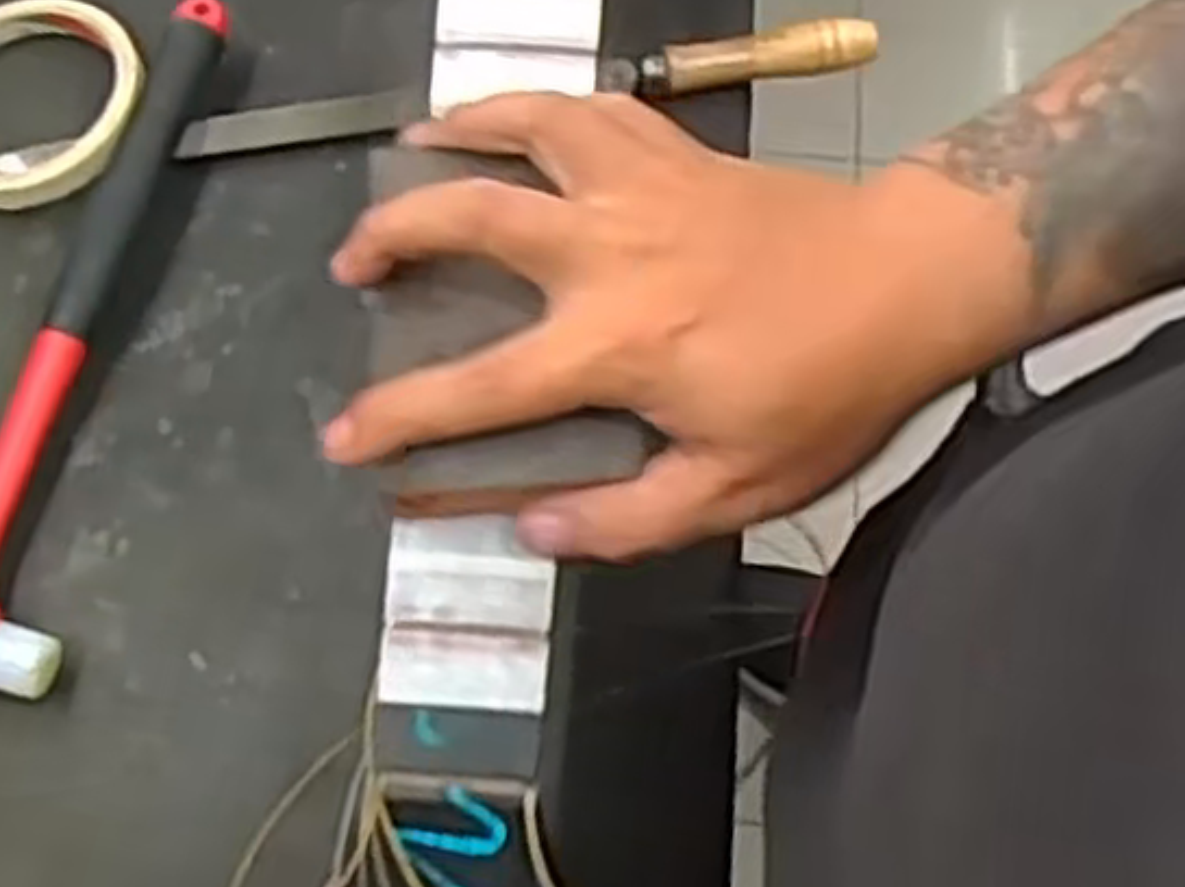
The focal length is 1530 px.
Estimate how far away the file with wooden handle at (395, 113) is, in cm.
58.0
